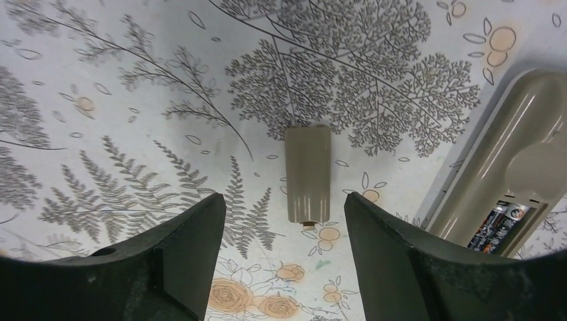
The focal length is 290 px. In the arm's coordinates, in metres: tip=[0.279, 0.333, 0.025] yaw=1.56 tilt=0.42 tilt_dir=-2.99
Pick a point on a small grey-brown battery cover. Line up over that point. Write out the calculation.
Small grey-brown battery cover: pixel (307, 140)
Where the gripper would land: (286, 184)
Error right in the image ≈ 0.011 m
Error up in the image ≈ 0.027 m
Image right, in the arm's axes = (cos(yaw), sin(yaw)) = (cos(1.56), sin(1.56)) = (0.011, 1.000)
Image up, in the arm's axes = (-sin(yaw), cos(yaw)) = (-1.000, 0.011)
Move = error right × image right + error up × image up = 0.011 × (0.011, 1.000) + 0.027 × (-1.000, 0.011) = (-0.027, 0.011) m
Target = tip + move = (0.279, 0.333) + (-0.027, 0.011) = (0.252, 0.344) m
Length of the move = √((-0.027)² + 0.011²) = 0.029 m
Lined up before moving (within 0.02 m)? 0.029 ≥ 0.02, so no
